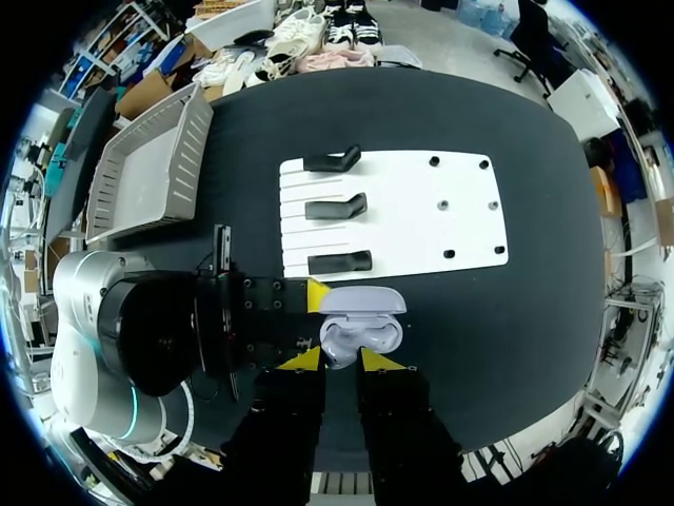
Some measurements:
How far from the camera would you say the open case at pixel (360, 332) is? Roughly is fine. Answer in a sentence.
=> The estimated depth of the open case at pixel (360, 332) from the camera is 5 inches.
Pick the farther one: the point at (373, 242) or the point at (354, 299). Answer in a sentence.
=> Depth comparison of the point at (373, 242) and the point at (354, 299): the farther is the point at (373, 242).
How far away does the point at (323, 168) sit from the point where this was shot? Roughly is fine. Answer in a sentence.
=> The depth of the point at (323, 168) is 10 inches.
Find the depth of the point at (493, 385). Roughly is fine. Answer in a sentence.
=> The point at (493, 385) lies at roughly 10 inches from the camera.
How far is it from the point at (413, 302) over to the point at (354, 299)? Roughly is fine. Answer in a sentence.
=> The straight-line distance between the point at (413, 302) and the point at (354, 299) is 7 inches.
